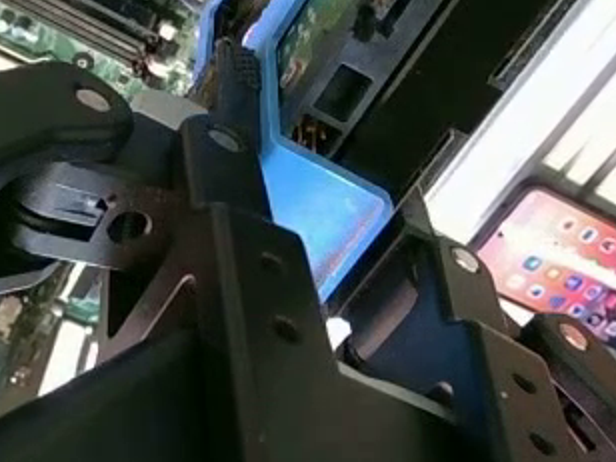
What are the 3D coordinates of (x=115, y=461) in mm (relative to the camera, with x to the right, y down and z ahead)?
(-16, 19, 66)

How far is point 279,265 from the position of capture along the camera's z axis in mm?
90

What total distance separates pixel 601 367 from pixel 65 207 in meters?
0.079

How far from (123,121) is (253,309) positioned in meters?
0.039

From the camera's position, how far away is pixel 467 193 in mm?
482

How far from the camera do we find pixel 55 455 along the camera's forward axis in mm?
63

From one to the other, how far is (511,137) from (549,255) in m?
0.081

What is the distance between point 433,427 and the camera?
0.088 metres

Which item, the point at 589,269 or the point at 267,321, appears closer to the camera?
the point at 267,321

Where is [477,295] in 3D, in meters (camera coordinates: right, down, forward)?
(0.025, 0.009, 0.119)

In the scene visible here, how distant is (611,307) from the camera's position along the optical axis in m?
0.522

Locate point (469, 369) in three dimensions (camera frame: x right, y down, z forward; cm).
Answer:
(1.9, 1.7, 9.9)

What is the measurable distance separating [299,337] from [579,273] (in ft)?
1.492

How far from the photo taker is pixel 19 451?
0.203 ft

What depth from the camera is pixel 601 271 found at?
50.5 centimetres

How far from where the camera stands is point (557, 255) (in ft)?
1.624

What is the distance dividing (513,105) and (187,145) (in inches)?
14.67

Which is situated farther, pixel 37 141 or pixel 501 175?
pixel 501 175

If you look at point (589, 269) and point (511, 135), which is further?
point (589, 269)

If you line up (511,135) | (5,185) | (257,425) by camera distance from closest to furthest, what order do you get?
(257,425) < (5,185) < (511,135)

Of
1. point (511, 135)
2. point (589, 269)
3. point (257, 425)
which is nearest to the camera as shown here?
point (257, 425)

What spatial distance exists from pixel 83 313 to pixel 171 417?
1.460 ft

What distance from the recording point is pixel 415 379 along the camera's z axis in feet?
0.373
